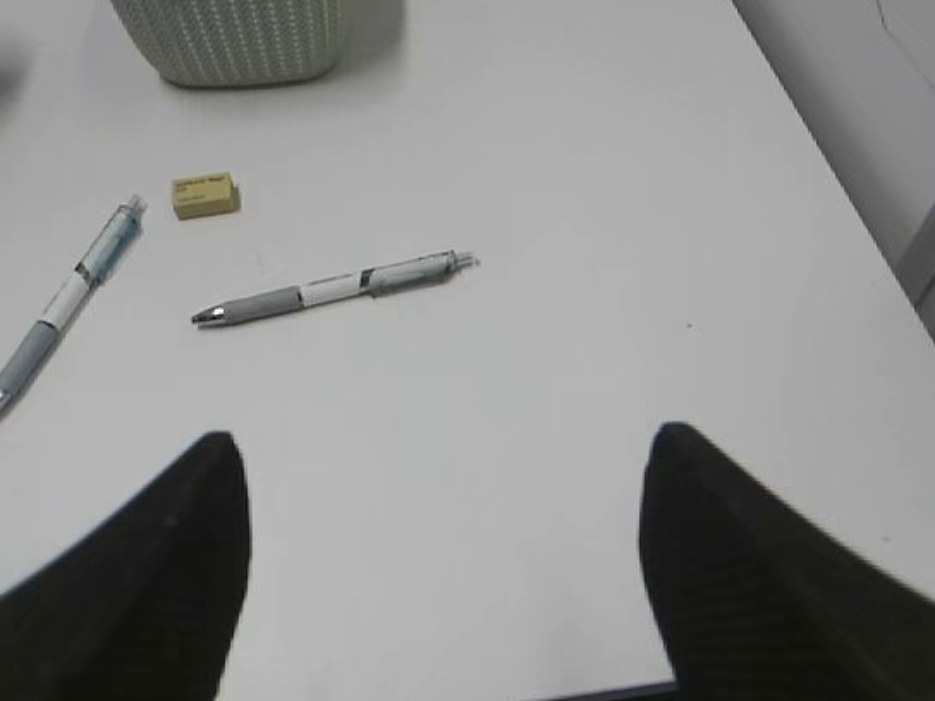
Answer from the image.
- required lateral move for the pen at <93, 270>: left
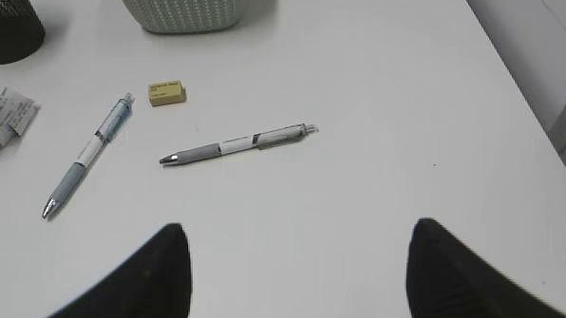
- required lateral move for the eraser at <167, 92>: left
